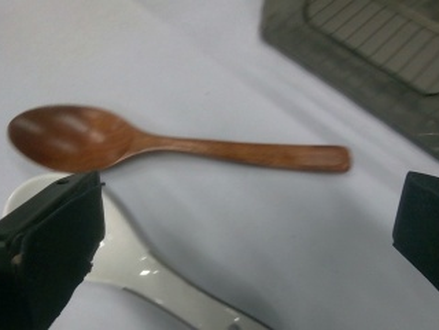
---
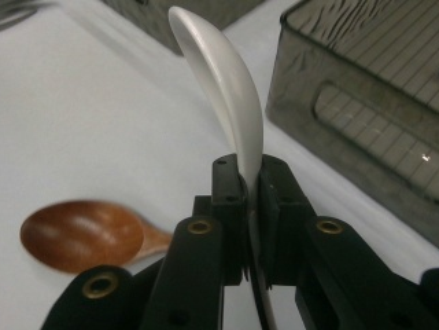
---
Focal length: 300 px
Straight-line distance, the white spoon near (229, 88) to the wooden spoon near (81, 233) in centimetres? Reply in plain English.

My estimate is 12.1 cm.

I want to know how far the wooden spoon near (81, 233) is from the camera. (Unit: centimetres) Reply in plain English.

Maybe 16.1 cm.

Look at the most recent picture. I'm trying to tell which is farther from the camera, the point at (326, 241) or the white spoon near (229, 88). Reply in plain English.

It's the white spoon near (229, 88).

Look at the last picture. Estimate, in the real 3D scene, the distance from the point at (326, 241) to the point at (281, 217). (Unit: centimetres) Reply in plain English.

It comes to 1.3 cm.

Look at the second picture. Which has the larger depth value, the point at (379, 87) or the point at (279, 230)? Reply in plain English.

My answer is the point at (379, 87).

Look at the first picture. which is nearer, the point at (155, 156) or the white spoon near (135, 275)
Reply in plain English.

It's the white spoon near (135, 275).

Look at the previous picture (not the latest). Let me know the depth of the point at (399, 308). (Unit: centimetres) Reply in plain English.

Looks like 13.4 cm.

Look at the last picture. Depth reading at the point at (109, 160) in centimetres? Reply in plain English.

I'd say 20.1 cm.

